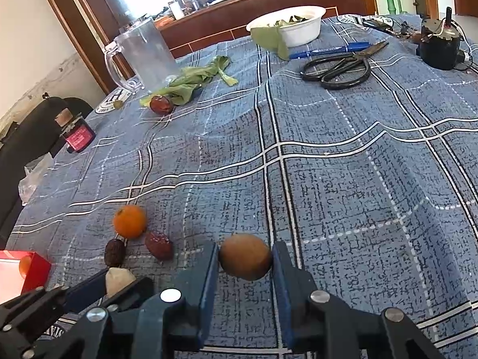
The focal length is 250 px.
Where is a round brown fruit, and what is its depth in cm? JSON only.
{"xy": [245, 256], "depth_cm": 11.0}
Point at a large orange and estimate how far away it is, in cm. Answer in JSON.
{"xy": [130, 220], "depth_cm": 19.8}
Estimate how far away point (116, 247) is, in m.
0.193
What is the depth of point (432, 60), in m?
0.220
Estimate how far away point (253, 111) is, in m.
0.246
